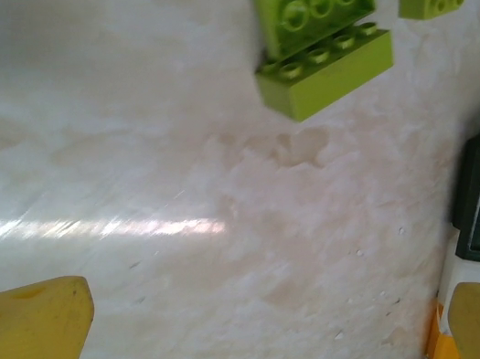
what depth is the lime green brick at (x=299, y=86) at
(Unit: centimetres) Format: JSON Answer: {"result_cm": 15.9}
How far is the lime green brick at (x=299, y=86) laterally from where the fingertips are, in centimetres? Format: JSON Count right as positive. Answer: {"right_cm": 1.2}
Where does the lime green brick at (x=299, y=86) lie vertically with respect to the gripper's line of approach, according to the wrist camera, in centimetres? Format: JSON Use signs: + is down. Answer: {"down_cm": -3.4}
